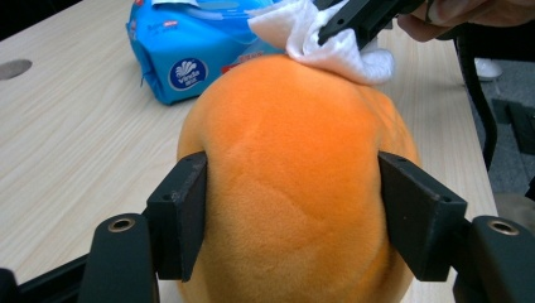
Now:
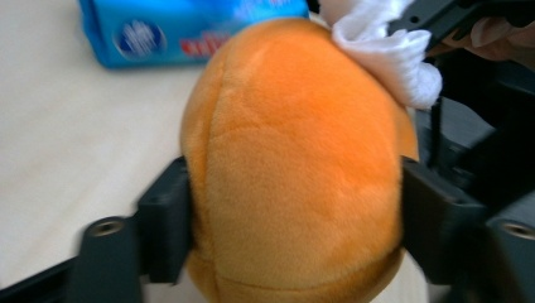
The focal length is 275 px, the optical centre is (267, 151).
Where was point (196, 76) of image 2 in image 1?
hidden
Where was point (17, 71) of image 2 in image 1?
[103, 122]
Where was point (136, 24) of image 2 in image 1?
[185, 64]
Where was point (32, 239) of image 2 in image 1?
hidden
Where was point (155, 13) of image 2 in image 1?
[197, 50]
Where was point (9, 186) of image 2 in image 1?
[113, 211]
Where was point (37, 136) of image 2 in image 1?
[125, 170]
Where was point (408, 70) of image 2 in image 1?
moved
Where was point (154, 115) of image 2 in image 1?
hidden
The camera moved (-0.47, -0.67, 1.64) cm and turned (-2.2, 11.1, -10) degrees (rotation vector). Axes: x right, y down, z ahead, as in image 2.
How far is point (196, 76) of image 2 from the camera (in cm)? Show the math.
Same point in image 1: hidden, so can't triangulate
Depth ~ 25.1 cm
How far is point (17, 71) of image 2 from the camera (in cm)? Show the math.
Same point in image 1: (103, 122)
Lens distortion: small
Without the rotation = (103, 122) rotated by (2.2, -11.1, 10) degrees = (29, 68)
Parallax in x = 29 - 17 = 12 px
Pixels from centre = 29 - 267 = -238 px
Depth = (focal length * move right - pixels from centre * move ahead) / parallax = (275 * (-0.47) - (-238) * 1.64) / 12 = (-129.25 - (-390.32)) / 12 = 261.07 / 12 = 21.8 cm
